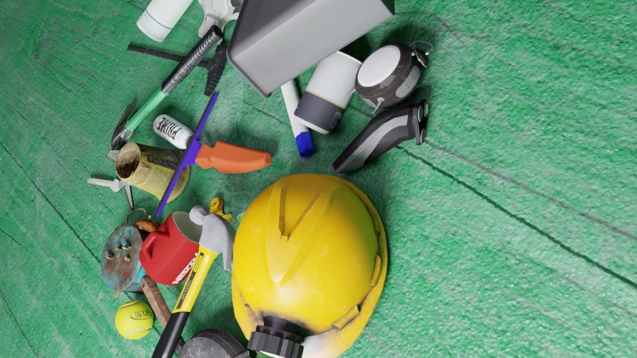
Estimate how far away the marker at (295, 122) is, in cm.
95.4
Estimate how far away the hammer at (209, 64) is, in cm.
123.5
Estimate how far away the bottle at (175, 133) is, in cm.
113.6
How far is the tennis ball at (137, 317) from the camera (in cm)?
107.2
